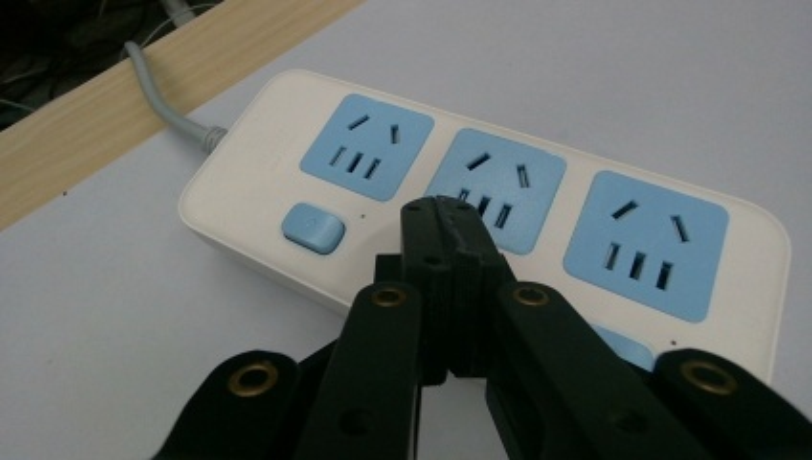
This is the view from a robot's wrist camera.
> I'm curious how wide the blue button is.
approx. 0.5 in
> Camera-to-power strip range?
approx. 4.5 in
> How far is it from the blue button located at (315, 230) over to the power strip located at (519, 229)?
approx. 2.3 in
